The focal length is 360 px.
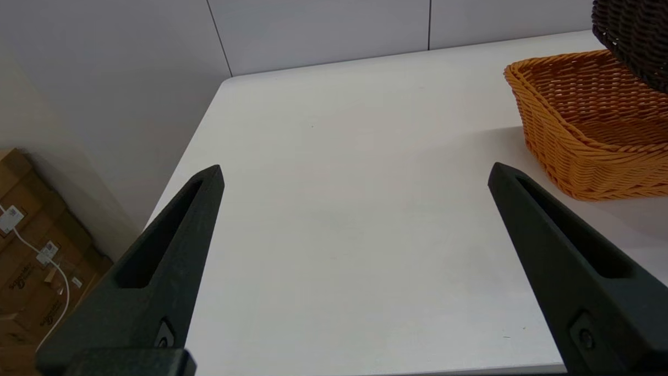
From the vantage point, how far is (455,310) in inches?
11.49

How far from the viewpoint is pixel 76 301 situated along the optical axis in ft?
3.39

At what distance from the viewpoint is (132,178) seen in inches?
36.14

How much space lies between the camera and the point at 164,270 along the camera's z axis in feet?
0.25

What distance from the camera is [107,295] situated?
0.07m

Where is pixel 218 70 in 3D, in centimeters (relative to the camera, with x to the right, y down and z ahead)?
(-23.8, -24.1, 72.9)

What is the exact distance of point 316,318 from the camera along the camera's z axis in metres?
0.30

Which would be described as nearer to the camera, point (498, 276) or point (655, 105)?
point (498, 276)

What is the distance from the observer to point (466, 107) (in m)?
0.54

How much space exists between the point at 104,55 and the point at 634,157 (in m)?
0.86

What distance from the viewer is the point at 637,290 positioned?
70 mm

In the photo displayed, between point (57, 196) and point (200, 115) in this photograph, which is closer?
point (200, 115)

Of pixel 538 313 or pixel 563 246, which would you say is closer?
pixel 563 246

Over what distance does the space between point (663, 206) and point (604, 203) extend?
2.05 inches

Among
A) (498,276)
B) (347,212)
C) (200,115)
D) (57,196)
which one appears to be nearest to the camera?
(498,276)

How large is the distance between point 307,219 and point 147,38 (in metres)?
0.55

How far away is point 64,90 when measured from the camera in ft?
2.48

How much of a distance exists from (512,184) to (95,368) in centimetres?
11.2

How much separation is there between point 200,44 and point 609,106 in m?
0.69

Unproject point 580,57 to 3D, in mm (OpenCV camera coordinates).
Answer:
(305, -162, 436)

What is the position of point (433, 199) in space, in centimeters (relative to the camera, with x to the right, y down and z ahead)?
(11.1, 1.2, 39.7)

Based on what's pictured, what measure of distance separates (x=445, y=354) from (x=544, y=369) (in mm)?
68

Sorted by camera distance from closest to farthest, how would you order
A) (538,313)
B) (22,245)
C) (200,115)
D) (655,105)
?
(538,313)
(655,105)
(200,115)
(22,245)
